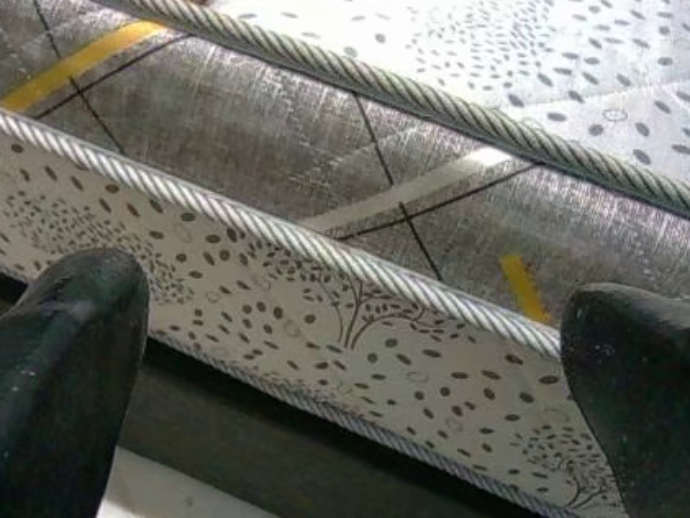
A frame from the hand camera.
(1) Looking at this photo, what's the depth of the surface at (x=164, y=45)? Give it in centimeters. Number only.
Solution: 26.1
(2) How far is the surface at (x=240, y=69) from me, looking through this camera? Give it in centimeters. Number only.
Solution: 25.9
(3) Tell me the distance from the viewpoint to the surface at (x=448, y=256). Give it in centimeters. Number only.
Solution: 26.4
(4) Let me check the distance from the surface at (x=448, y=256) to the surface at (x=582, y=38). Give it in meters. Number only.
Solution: 0.130
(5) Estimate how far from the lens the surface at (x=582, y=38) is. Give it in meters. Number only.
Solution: 0.309
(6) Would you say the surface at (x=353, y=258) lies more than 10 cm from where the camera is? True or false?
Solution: true
